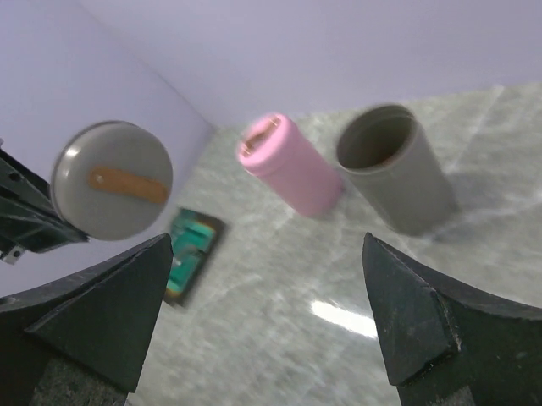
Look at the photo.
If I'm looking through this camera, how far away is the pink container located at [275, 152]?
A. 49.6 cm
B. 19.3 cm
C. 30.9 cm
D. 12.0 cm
A. 49.6 cm
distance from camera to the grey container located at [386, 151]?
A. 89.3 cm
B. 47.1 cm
B. 47.1 cm
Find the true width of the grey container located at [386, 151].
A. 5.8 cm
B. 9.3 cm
B. 9.3 cm
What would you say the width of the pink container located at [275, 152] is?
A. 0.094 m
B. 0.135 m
A. 0.094 m
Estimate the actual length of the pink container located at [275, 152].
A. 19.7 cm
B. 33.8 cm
A. 19.7 cm
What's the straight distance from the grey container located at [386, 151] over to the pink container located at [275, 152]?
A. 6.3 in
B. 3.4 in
A. 6.3 in
